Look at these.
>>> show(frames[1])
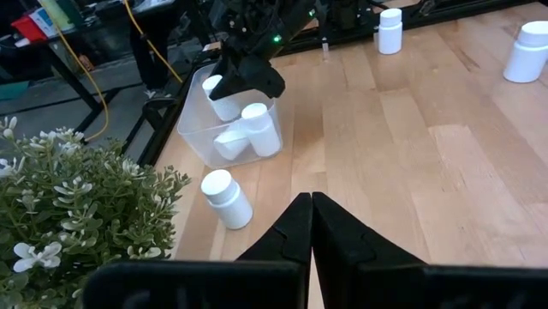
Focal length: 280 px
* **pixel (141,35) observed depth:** 1956 mm
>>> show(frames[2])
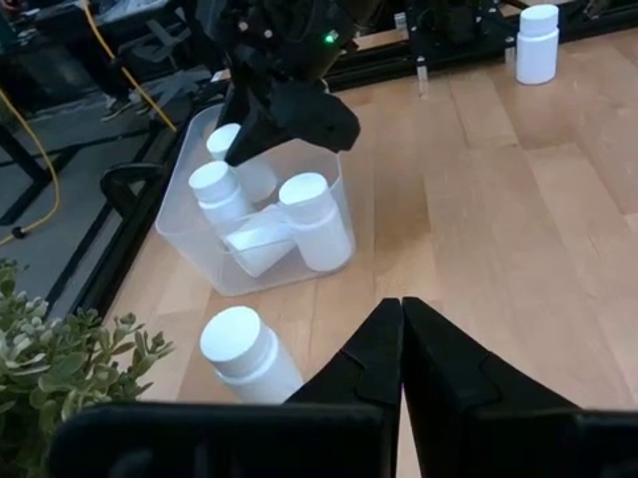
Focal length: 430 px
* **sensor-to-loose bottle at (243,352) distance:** 230 mm
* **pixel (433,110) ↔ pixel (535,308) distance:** 280 mm
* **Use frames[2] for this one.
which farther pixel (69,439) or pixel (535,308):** pixel (535,308)
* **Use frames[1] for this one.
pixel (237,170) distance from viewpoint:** 413 mm
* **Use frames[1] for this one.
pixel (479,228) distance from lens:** 265 mm
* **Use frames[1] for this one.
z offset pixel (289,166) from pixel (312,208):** 302 mm
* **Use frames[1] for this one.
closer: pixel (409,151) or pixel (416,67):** pixel (409,151)
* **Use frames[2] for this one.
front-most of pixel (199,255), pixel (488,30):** pixel (199,255)
